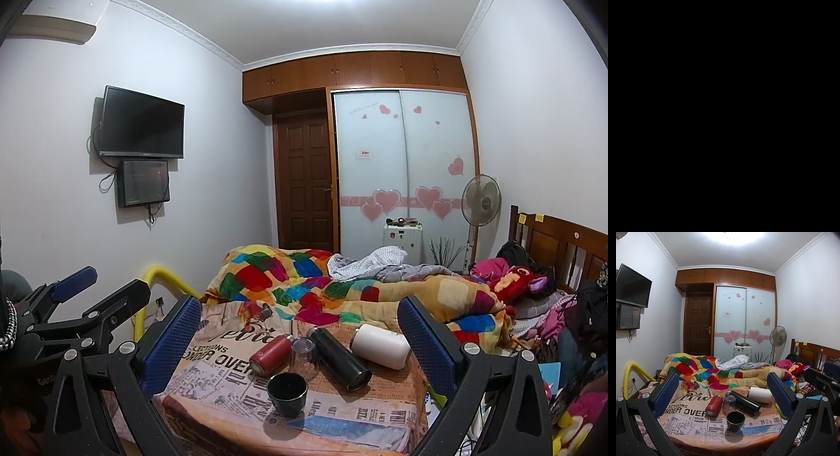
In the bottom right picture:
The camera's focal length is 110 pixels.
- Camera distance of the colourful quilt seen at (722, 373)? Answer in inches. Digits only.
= 41.6
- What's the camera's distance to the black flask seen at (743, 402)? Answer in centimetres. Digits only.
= 47.1
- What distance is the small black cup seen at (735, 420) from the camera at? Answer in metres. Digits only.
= 0.358
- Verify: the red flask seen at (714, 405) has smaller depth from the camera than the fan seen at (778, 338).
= Yep.
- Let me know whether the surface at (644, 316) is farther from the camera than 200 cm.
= Nope.
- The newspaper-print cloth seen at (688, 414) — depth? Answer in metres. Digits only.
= 0.408
